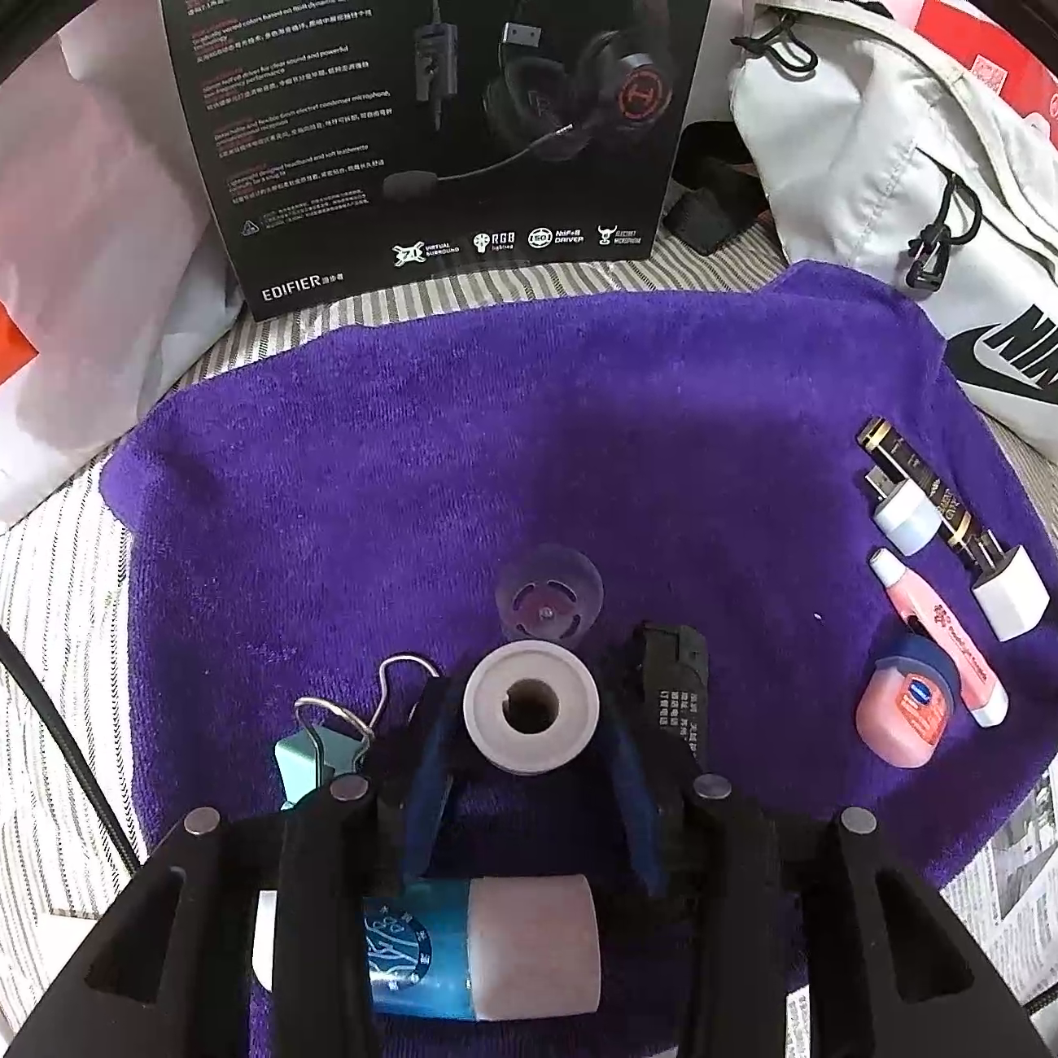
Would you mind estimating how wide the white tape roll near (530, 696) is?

Approximately 1.1 inches

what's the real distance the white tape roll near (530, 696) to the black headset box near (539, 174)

Approximately 8.3 inches

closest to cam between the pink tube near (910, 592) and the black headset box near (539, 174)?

The pink tube

